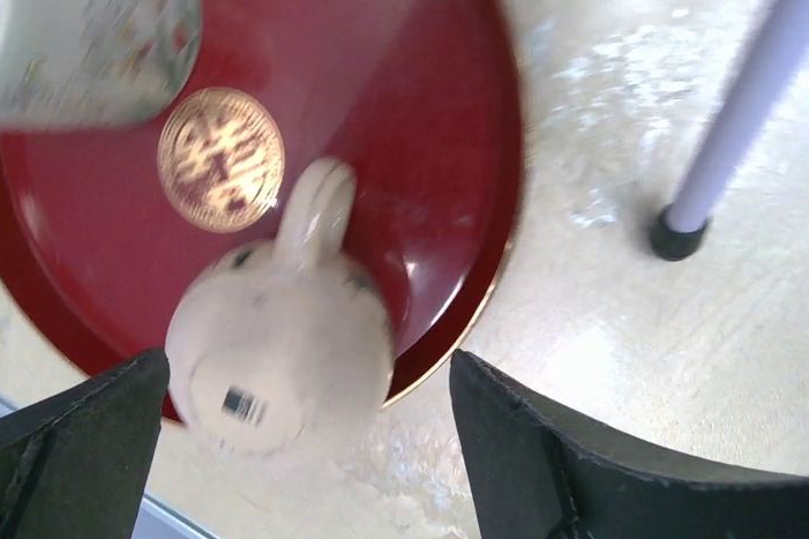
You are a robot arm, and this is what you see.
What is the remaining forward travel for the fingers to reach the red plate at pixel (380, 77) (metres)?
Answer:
Around 0.142 meters.
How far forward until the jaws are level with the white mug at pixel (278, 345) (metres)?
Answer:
Around 0.023 meters.
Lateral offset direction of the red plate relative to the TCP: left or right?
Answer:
Right.
